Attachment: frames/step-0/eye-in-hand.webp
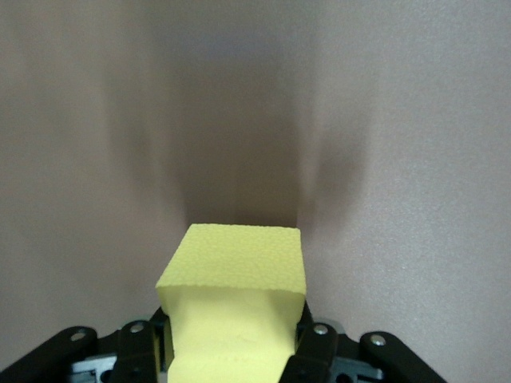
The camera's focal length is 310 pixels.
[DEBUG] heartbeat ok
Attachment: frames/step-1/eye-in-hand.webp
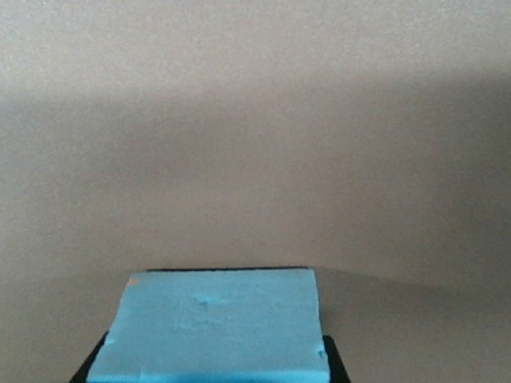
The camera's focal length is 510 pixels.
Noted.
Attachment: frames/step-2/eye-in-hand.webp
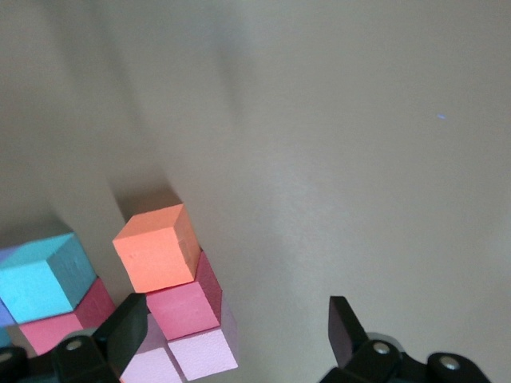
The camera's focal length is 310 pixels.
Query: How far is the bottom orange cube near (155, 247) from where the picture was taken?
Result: I'd estimate 28.2 cm.
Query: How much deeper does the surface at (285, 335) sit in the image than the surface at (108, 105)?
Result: Around 11.3 cm, I think.
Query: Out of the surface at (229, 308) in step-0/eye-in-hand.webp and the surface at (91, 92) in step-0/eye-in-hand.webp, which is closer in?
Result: It's the surface at (229, 308) in step-0/eye-in-hand.webp.
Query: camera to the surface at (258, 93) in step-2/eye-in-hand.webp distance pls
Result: Around 30.1 cm.
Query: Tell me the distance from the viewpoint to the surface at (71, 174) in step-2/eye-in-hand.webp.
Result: Estimated at 31.7 cm.
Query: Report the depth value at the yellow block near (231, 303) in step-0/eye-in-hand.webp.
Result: Depth: 11.9 cm.
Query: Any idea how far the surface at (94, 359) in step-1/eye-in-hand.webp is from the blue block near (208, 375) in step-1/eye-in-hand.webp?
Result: roughly 3.6 cm
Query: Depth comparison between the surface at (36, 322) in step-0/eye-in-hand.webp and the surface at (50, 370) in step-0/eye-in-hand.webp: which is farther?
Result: My answer is the surface at (36, 322) in step-0/eye-in-hand.webp.
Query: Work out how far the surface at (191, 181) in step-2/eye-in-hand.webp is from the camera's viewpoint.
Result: The camera is 32.8 cm from the surface at (191, 181) in step-2/eye-in-hand.webp.
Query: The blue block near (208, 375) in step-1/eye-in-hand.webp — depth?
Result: The camera is 12.3 cm from the blue block near (208, 375) in step-1/eye-in-hand.webp.
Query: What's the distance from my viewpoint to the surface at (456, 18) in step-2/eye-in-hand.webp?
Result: I'd estimate 28.9 cm.
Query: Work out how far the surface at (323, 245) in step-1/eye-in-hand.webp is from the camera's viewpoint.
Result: Somewhere near 17.4 cm.
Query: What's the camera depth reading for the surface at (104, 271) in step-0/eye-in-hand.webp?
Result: I'd estimate 21.9 cm.
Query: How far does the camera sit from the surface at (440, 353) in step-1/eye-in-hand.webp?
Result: 18.6 cm, roughly.
